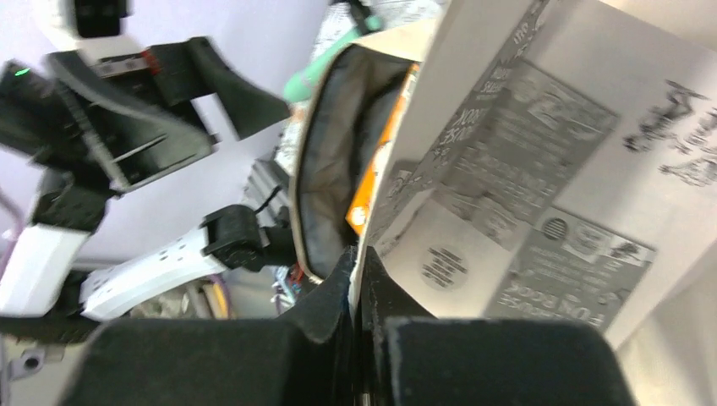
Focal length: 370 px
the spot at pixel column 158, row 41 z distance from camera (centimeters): 63.4
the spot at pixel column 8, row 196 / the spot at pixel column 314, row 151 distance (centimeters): 57.1
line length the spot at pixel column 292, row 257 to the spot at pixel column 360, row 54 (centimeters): 32.7
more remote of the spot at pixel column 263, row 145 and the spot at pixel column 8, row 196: spot at pixel column 263, row 145
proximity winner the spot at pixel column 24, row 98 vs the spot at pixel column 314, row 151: spot at pixel column 24, row 98
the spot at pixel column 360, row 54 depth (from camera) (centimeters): 36.9
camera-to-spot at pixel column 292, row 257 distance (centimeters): 57.2
